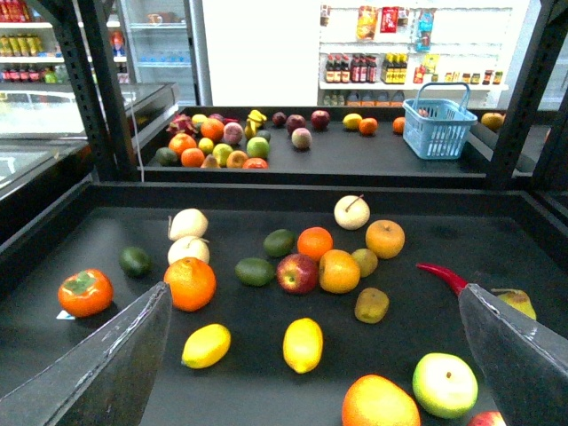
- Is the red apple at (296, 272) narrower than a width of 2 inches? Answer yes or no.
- No
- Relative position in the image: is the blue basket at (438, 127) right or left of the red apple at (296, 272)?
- Right
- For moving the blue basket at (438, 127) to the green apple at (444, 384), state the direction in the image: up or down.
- Down
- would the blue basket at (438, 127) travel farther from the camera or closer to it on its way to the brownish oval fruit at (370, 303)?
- Closer
